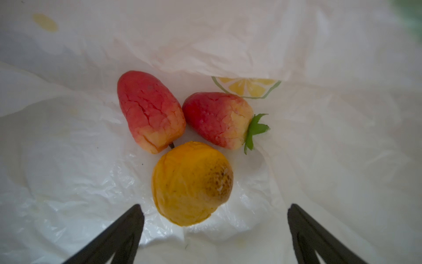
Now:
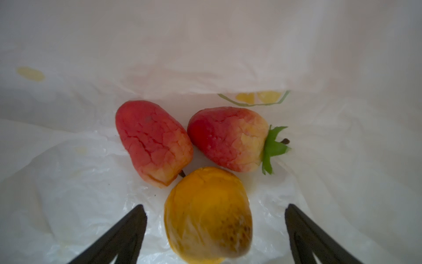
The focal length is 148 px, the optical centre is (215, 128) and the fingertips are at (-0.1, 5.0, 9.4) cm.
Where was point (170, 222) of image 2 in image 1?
[159, 181]
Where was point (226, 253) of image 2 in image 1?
[210, 196]
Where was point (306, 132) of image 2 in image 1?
[283, 125]
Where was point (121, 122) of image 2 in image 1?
[123, 87]
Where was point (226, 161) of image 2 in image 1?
[215, 134]
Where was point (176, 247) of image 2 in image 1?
[162, 203]
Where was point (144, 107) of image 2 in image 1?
[146, 77]
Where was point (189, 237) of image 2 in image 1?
[177, 190]
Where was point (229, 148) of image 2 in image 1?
[220, 123]
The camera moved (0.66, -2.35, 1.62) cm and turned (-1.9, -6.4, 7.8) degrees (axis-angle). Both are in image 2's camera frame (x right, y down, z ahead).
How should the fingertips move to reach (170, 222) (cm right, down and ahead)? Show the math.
Same point in image 1: (159, 181)
Lens distortion: small
Corrected for the turn = (159, 181) rotated by (1.9, 6.4, -7.8) degrees = (185, 180)
Parallax in y = 180 - 222 = -42 px
Pixels from centre = 180 - 128 = 52 px
Depth = (focal length * move down - pixels from centre * move ahead) / parallax = (148 * (-2.35) - 52 * 1.62) / (-42) = (-347.8 - 84.24) / (-42) = -432.04 / (-42) = 10.3 cm
Right of the camera: about -3.1 cm
Down from the camera: about 6.2 cm
From the fingertips = (right, down, depth) - fingertips = (-3.1, 6.2, 10.3) - (-0.1, 5.0, 9.4) = (-3.0, 1.2, 0.9) cm
If I closed now, would that point be between the fingertips? maybe
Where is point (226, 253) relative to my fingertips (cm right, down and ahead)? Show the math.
Same point in image 1: (210, 196)
Lens distortion: small
Corrected for the turn = (210, 196) rotated by (1.9, 6.4, -7.8) degrees = (235, 189)
Parallax in y = 189 - 253 = -64 px
Pixels from centre = 189 - 128 = 61 px
Depth = (focal length * move down - pixels from centre * move ahead) / parallax = (148 * (-2.35) - 61 * 1.62) / (-64) = (-347.8 - 98.82) / (-64) = -446.62 / (-64) = 7.0 cm
Right of the camera: about 0.5 cm
Down from the camera: about 5.5 cm
From the fingertips = (right, down, depth) - fingertips = (0.5, 5.5, 7.0) - (-0.1, 5.0, 9.4) = (0.6, 0.5, -2.4) cm
If I closed now, would that point be between the fingertips? yes
